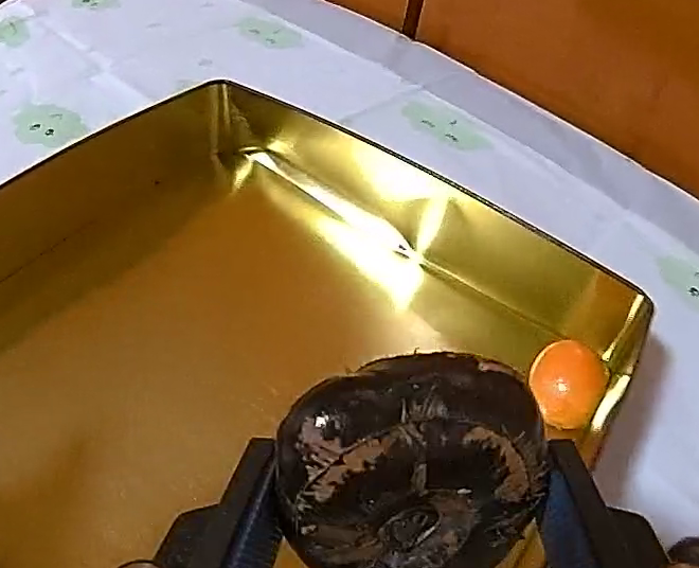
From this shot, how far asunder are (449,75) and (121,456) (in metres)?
0.402

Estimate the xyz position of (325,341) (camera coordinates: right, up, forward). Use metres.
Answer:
(-0.011, -0.027, 0.307)

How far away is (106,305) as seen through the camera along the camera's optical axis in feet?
0.995

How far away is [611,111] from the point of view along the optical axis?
1.586ft

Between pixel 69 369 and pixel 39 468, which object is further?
pixel 69 369

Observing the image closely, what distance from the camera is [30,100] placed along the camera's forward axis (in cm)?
42.9

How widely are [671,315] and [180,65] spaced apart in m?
0.396

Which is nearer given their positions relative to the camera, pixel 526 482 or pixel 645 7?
pixel 526 482

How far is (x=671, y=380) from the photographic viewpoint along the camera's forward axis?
0.318 m

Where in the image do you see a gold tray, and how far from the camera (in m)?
[22, 219], 0.297 m

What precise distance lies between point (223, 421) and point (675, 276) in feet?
0.949

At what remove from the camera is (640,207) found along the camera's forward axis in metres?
0.425

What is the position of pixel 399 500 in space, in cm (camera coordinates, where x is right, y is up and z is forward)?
(0.7, -3.4, 9.7)

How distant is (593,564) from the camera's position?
7.8cm

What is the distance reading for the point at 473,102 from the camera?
489 mm

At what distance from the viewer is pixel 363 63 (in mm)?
509

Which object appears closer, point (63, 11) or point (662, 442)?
point (662, 442)

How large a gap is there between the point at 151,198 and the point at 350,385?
291 millimetres
